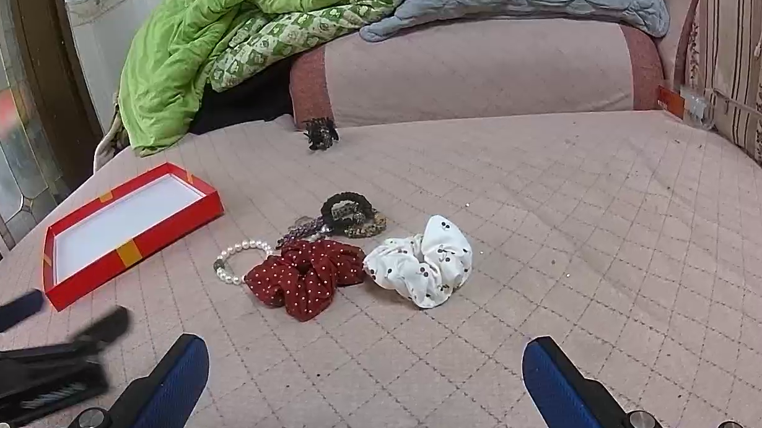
<question>Would sliding the red dotted scrunchie at (302, 277) leftward in the image start closing the horizontal gap to the white scrunchie at (429, 266)?
1. no
2. yes</question>
<answer>1. no</answer>
<question>After a 90-degree clockwise rotation of the image, is the white scrunchie at (429, 266) positioned below or above the red dotted scrunchie at (302, 277)?
1. below
2. above</question>
<answer>1. below</answer>
